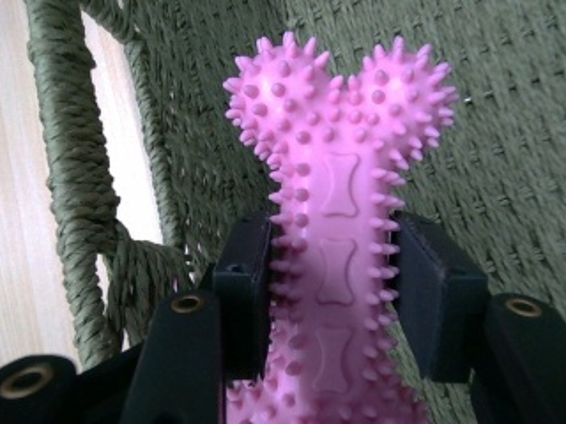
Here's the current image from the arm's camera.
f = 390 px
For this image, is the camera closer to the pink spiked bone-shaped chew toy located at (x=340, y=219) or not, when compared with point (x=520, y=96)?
yes
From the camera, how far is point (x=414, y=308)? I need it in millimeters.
78
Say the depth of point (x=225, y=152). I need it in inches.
8.1
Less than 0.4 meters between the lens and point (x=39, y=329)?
yes
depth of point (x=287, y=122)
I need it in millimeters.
79
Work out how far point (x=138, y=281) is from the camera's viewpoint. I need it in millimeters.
97
